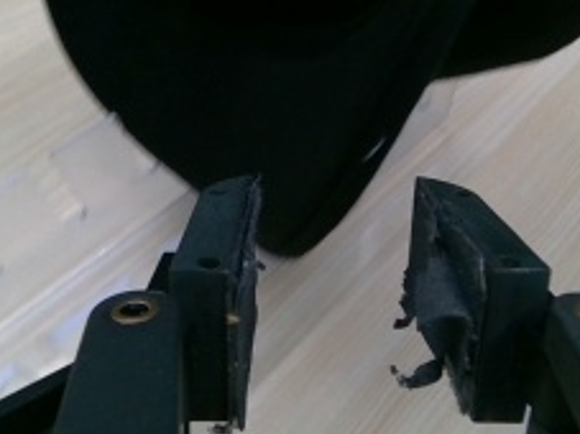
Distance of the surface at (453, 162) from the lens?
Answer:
0.293 m
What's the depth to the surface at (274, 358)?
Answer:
0.229 m
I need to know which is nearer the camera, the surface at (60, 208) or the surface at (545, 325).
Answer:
the surface at (545, 325)
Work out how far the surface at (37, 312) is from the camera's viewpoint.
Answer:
0.241 m
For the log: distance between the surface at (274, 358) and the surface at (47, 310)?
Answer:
0.101 m
